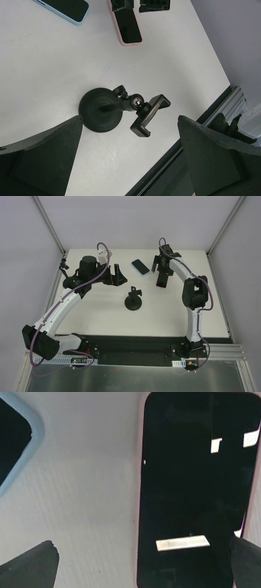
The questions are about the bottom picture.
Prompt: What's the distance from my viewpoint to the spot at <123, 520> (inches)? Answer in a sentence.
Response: In this image, the depth of the spot at <123, 520> is roughly 8.4 inches.

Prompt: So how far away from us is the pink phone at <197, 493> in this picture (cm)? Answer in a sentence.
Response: The camera sees the pink phone at <197, 493> at a depth of 19.1 centimetres.

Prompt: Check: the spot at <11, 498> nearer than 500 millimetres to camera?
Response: yes

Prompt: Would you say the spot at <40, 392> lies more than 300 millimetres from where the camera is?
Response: no

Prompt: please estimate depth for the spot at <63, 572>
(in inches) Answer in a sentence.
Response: The z-distance from the camera to the spot at <63, 572> is 9.3 inches.

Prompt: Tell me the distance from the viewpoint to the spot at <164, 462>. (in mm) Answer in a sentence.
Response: The distance between the lens and the spot at <164, 462> is 189 millimetres.

